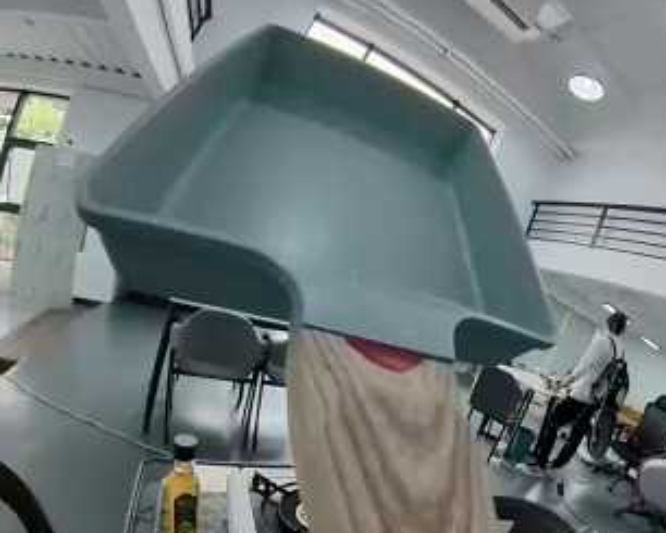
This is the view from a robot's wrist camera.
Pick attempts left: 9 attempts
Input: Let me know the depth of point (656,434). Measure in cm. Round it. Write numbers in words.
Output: one hundred ninety-six centimetres
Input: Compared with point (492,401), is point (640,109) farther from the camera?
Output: yes
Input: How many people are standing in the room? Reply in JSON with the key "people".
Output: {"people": 1}
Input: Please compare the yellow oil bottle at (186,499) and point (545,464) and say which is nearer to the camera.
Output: the yellow oil bottle at (186,499)
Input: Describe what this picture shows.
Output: A large grey-green tub fills much of the view in a bright room, with a bottle of yellow liquid below it, chairs behind it and a person with a backpack standing by a table.
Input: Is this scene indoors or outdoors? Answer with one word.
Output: Indoors
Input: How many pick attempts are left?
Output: 9 attempts
